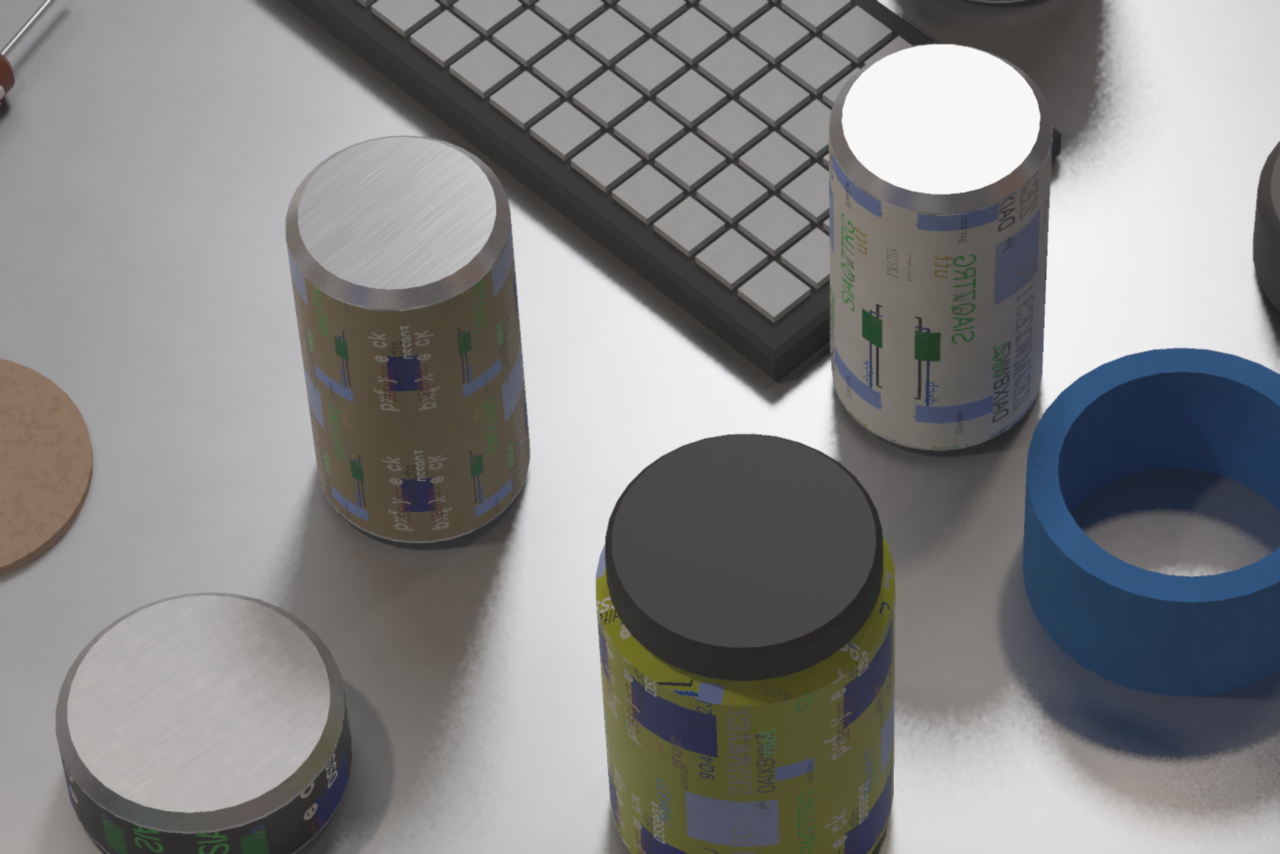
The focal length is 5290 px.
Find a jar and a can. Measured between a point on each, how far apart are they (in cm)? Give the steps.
Jar: at (747, 653), depth ≈ 143.4 cm
Can: at (410, 337), depth ≈ 153.5 cm
Gap in the image plane ≈ 13.0 cm
Depth gap = 153.5 − 143.4 = 10.1 cm
Distance = √(gap in the image plane² + depth gap²) = √(13.0² + 10.1²) = 16.5 cm
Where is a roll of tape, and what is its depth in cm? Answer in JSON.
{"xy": [1123, 598], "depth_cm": 154.4}
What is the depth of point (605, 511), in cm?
162.5
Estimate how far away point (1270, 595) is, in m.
1.54
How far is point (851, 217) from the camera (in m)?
1.56
